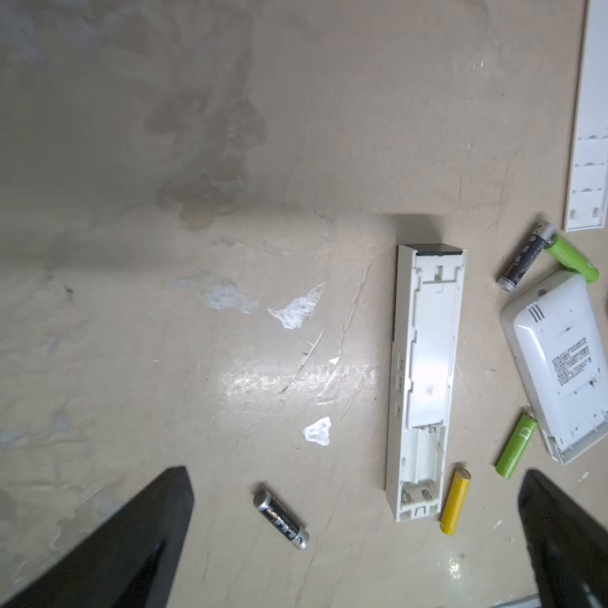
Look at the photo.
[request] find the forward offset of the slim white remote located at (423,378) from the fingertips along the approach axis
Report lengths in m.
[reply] Estimated 0.079 m.
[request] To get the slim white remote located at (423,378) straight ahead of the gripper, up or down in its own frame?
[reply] It's down in the gripper's frame.
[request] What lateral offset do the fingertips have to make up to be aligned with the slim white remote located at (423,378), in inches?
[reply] I'd say 1.5 in right.
